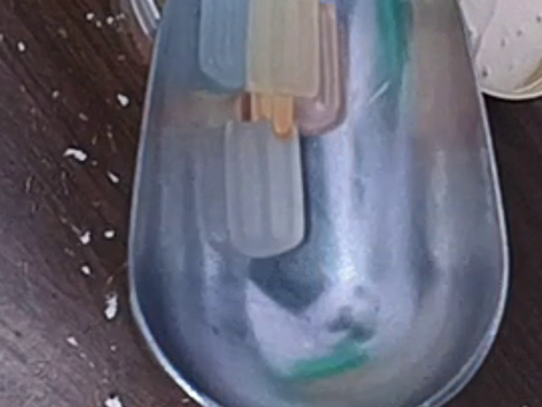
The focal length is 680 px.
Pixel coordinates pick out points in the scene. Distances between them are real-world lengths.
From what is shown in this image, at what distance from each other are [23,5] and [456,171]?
0.458 feet

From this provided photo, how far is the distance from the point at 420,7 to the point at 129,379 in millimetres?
147

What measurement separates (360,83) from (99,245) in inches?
4.58

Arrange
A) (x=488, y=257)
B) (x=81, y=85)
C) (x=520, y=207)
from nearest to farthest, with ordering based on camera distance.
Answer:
(x=488, y=257)
(x=81, y=85)
(x=520, y=207)

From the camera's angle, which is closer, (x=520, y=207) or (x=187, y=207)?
(x=187, y=207)

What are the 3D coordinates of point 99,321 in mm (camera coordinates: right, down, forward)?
(-52, 37, 203)

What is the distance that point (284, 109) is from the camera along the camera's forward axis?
0.108 metres

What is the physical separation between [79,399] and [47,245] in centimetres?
5.0

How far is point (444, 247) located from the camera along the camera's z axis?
10.1 centimetres

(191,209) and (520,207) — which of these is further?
(520,207)

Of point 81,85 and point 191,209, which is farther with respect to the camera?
point 81,85

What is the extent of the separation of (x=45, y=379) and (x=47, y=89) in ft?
0.290

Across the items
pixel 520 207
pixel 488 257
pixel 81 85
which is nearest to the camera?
pixel 488 257

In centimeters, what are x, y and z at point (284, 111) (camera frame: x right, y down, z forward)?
(0.2, -1.5, 10.8)

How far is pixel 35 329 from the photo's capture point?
0.647 feet

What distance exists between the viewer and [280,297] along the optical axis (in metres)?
0.098

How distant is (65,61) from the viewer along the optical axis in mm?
191

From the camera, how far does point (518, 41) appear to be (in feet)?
0.769

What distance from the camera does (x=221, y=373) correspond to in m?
0.094

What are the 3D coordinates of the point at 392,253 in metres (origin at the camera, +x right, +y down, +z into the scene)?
(0.018, 0.008, 0.101)

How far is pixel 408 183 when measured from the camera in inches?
4.12

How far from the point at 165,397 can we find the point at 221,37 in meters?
0.137

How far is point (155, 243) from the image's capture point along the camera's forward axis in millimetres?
101
